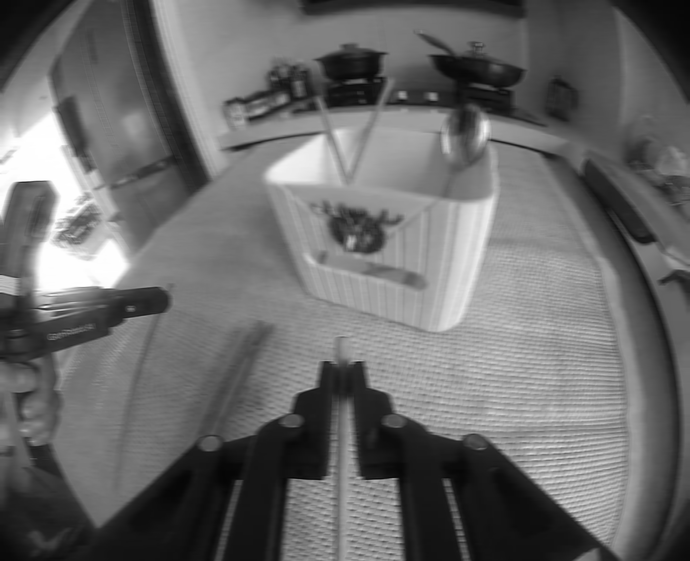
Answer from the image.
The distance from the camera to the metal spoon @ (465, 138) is 7 inches.
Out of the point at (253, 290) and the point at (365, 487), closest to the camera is the point at (365, 487).
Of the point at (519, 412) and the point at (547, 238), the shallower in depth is the point at (519, 412).
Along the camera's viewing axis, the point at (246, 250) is 13 inches out.
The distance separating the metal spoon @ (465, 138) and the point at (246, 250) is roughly 11 inches.
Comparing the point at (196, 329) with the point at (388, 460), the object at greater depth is the point at (196, 329).
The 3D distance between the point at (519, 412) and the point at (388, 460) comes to 6 inches.
